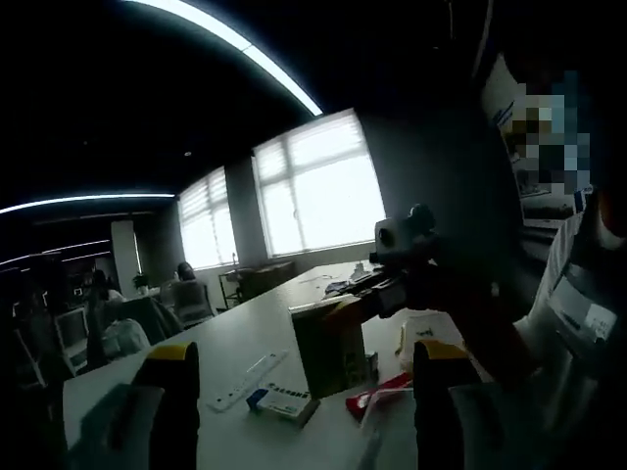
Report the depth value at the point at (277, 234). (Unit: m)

3.17 meters.

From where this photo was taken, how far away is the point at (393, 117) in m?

2.07 meters.

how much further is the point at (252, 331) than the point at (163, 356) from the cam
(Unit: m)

0.71 meters.

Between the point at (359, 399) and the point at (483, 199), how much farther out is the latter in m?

1.43 meters.

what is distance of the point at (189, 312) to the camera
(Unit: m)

2.15 meters.

